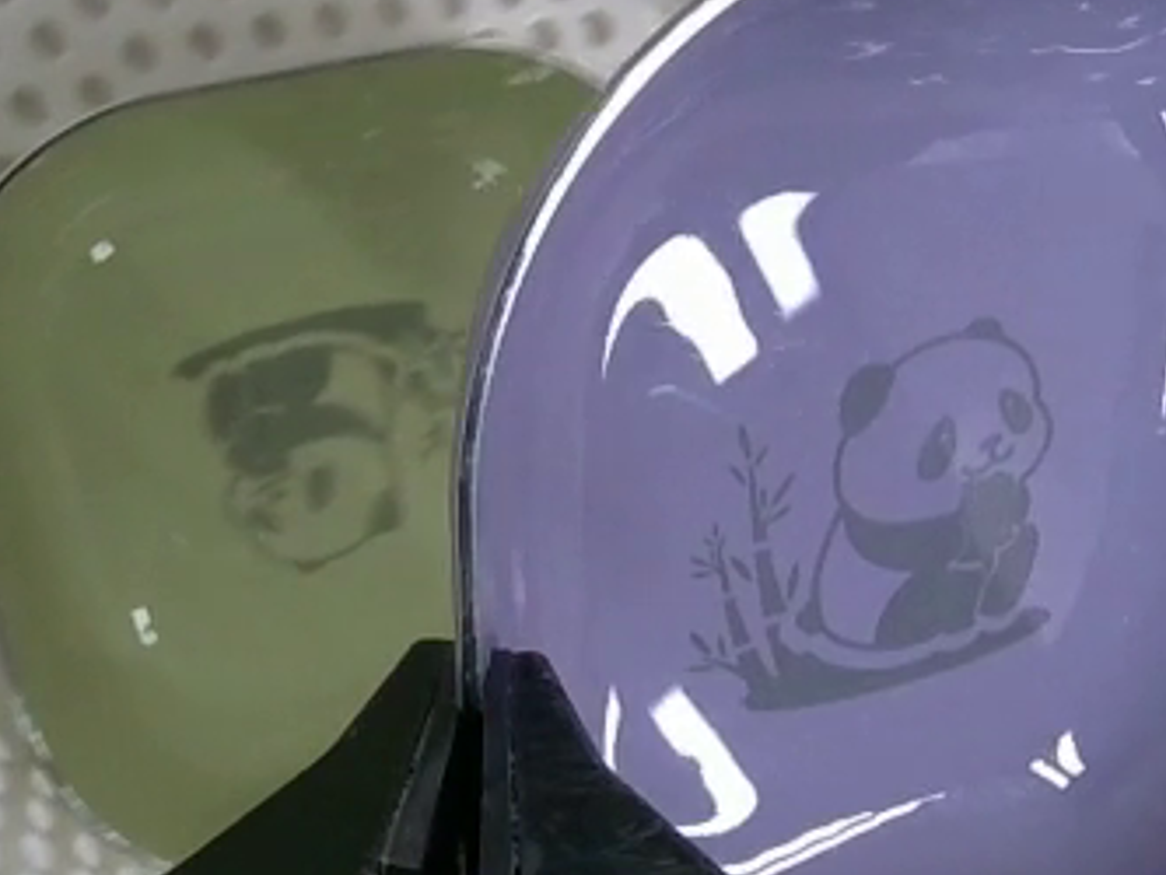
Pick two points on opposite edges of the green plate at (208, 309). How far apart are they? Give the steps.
Actual size ≈ 14.8 cm
Edges: (100, 814), (298, 74)
Apparent size = sqrt((298 - 100)^2 + (814 - 74)^2) = 766 px
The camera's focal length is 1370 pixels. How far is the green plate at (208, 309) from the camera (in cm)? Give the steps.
Distance from the camera = focal length * actual size / apparent size = 1370 * 14.8 / 766 = 26.5 cm
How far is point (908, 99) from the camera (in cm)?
14.5
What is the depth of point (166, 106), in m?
0.249
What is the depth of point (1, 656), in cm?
25.9
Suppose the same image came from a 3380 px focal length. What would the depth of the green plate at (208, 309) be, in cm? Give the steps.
Distance from the camera = focal length * actual size / apparent size = 3380 * 14.8 / 766 = 65.3 cm
